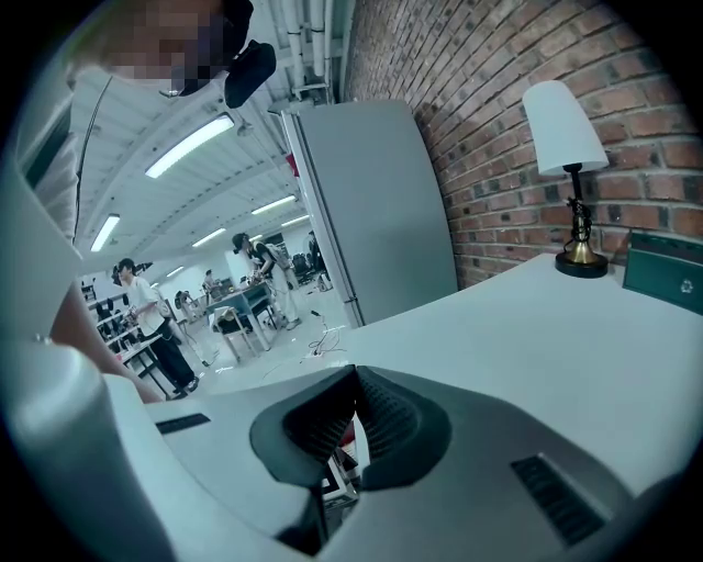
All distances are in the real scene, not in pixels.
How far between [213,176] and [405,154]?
3910mm

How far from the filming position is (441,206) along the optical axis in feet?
2.391

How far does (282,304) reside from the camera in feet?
8.769

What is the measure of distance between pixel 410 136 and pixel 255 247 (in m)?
2.361

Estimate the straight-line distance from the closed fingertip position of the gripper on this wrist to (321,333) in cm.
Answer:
223.3

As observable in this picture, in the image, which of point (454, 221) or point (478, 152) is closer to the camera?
point (478, 152)

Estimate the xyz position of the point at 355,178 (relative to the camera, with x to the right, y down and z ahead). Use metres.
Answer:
(0.004, -0.438, 0.643)

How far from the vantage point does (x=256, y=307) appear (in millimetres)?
2218

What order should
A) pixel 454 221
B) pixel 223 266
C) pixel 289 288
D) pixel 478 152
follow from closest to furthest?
pixel 478 152 → pixel 454 221 → pixel 289 288 → pixel 223 266

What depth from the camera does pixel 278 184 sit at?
3427 mm

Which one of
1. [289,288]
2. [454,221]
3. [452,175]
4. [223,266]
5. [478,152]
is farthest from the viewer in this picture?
[223,266]

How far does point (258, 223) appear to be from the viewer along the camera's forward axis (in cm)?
362.9

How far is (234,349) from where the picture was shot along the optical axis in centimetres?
209.5

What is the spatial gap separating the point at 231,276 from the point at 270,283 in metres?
2.097

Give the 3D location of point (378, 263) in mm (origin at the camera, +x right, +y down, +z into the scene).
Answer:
(107, -74, 729)

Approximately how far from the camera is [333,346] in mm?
1790

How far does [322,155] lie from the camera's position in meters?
0.602

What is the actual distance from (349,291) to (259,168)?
3846mm

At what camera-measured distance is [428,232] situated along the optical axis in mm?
741

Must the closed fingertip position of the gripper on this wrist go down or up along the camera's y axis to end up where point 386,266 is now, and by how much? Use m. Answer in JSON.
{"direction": "up", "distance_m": 0.119}

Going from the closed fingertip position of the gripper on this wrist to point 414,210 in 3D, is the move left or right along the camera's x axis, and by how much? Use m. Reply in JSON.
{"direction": "right", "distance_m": 0.286}

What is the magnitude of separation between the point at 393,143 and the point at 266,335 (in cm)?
316.7

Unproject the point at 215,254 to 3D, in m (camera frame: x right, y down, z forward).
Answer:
(-3.575, -0.689, 3.539)

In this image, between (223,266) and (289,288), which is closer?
(289,288)

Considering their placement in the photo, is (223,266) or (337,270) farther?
(223,266)

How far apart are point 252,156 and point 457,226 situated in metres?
3.765

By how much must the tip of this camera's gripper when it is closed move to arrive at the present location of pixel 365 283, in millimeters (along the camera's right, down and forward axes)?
(56, -39, 629)
